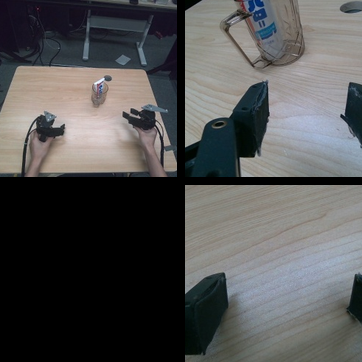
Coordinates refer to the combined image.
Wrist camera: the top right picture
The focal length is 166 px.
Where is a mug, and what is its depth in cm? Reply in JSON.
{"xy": [285, 43], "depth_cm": 22.5}
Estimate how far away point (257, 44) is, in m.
0.234
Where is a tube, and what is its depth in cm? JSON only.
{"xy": [260, 24], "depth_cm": 20.0}
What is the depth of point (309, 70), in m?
0.231
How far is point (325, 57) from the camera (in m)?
0.242
